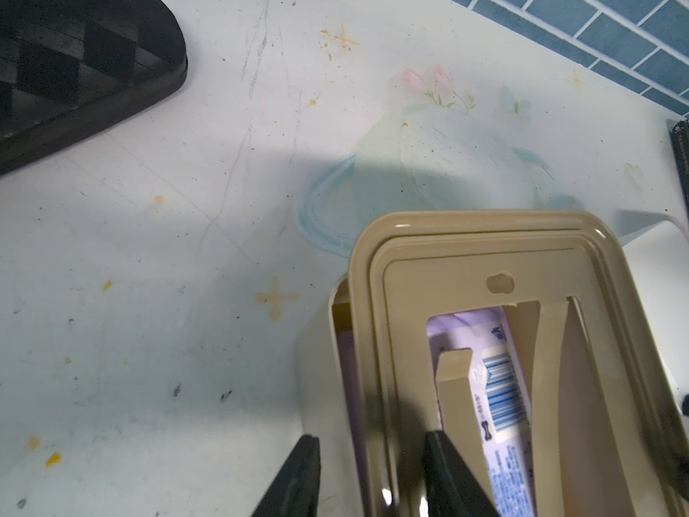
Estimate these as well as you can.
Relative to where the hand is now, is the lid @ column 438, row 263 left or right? right
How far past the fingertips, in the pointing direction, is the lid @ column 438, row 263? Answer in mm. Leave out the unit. 38
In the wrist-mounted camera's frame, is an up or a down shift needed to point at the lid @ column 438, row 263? up
